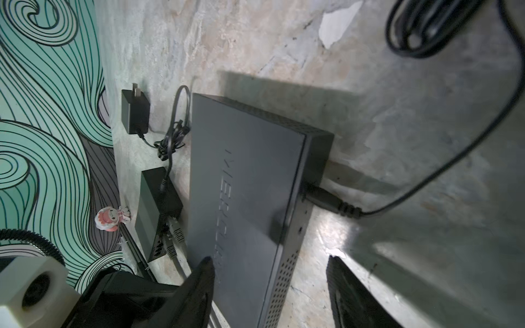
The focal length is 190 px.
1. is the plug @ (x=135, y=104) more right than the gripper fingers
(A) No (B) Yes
A
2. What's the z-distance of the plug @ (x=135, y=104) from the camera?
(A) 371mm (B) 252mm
B
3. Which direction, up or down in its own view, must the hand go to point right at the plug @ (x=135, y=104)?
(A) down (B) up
B
